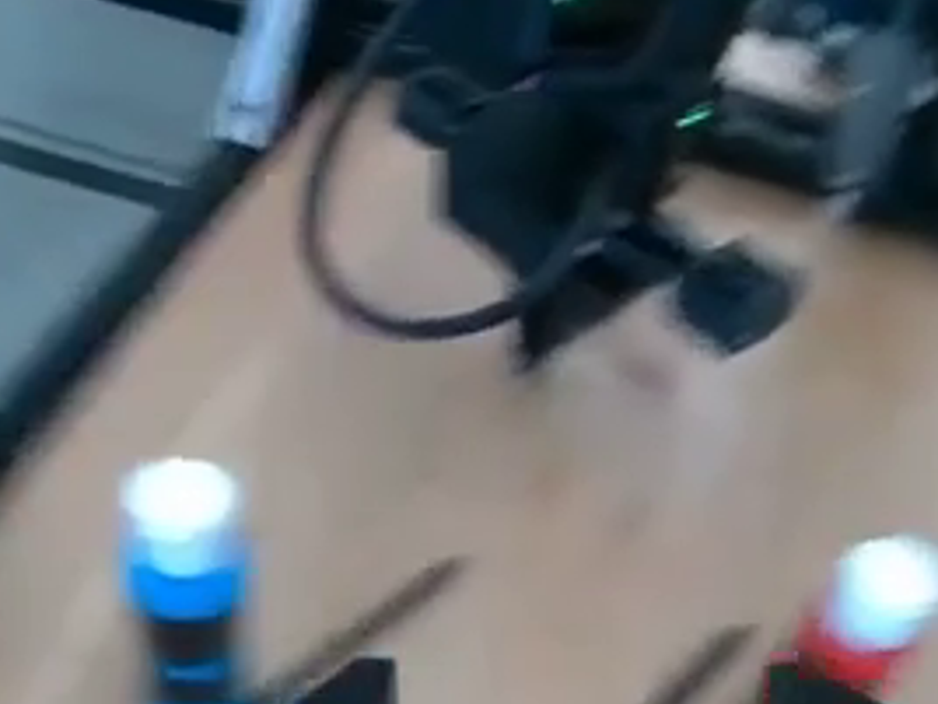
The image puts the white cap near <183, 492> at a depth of 309 mm.
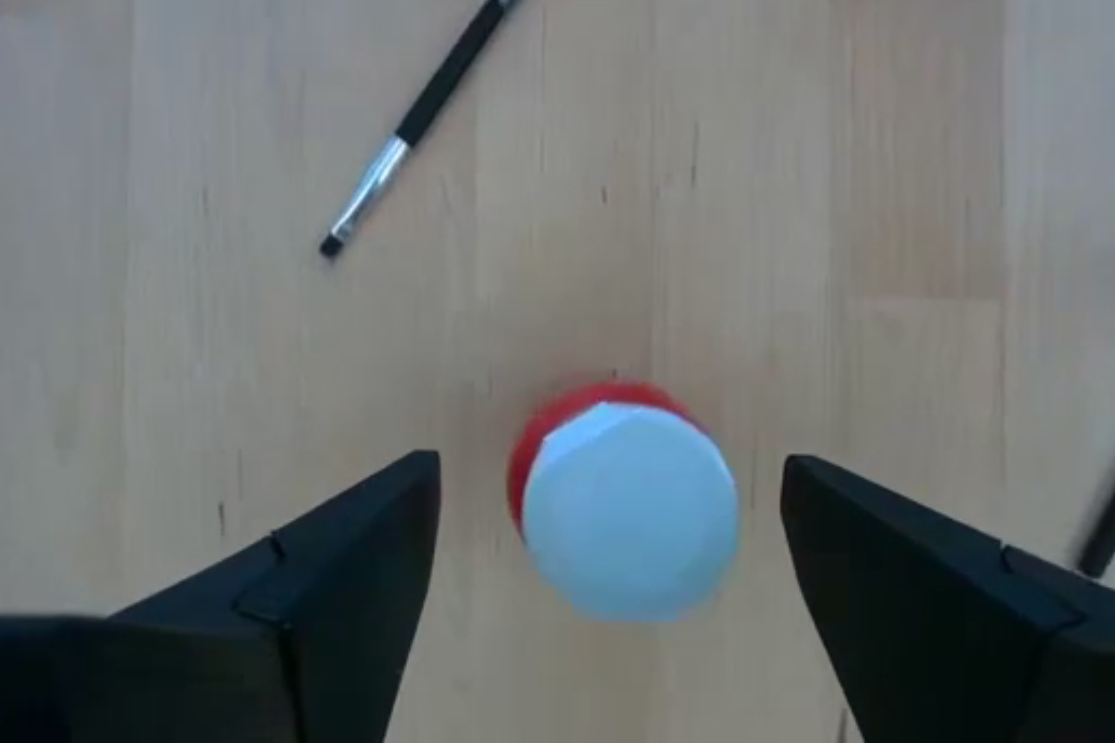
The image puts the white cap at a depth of 85 mm.
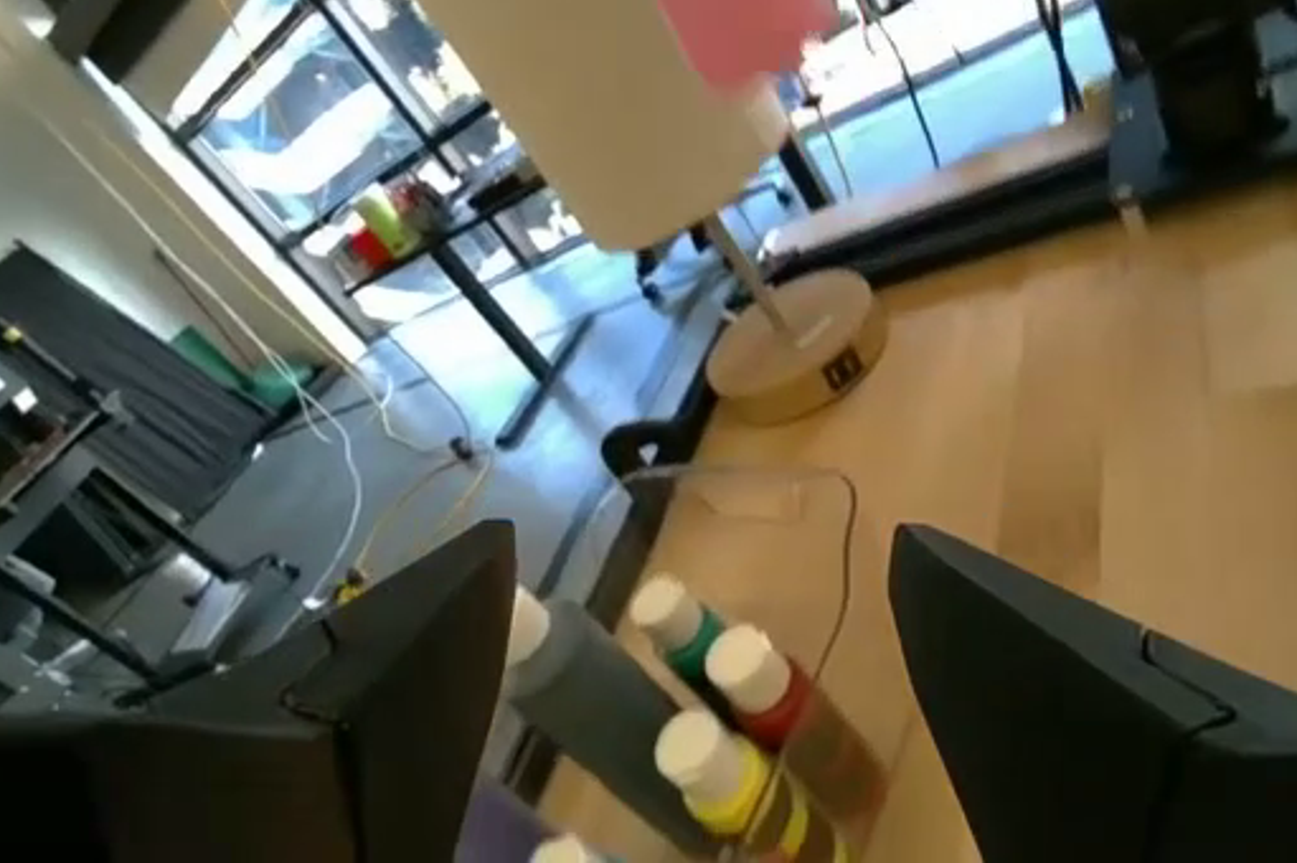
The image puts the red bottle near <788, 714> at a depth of 321 mm.
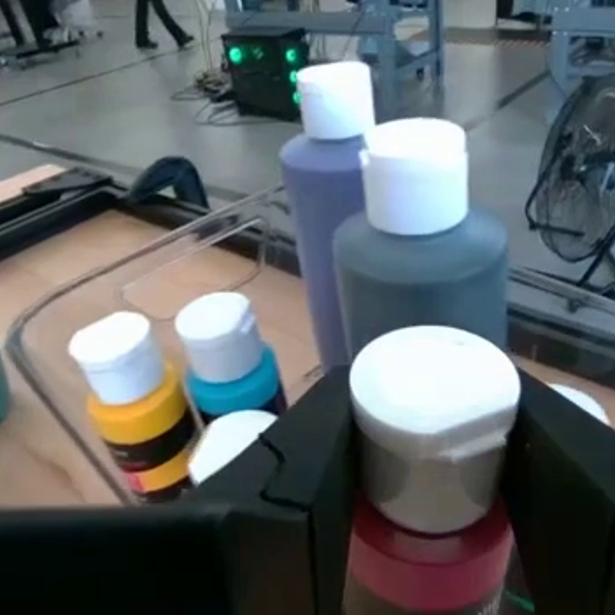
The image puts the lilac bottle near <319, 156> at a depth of 210 mm.
